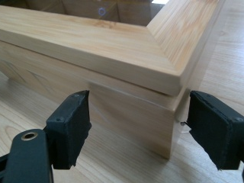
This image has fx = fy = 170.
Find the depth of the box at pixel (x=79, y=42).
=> It's 2.8 in away.
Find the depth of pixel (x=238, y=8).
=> It's 8.7 in away.
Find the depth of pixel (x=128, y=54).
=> It's 2.4 in away.
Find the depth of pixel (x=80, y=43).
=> It's 2.8 in away.
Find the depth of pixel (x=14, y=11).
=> It's 4.3 in away.
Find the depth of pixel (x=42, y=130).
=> It's 2.6 in away.
